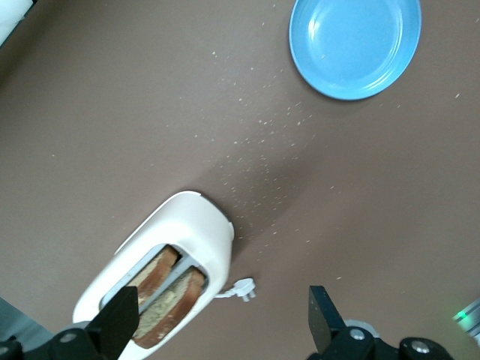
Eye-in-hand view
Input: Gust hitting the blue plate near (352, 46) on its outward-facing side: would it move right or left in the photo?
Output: left
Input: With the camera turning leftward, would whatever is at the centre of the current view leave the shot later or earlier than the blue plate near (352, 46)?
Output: later
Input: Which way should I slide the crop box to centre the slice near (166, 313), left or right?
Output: left
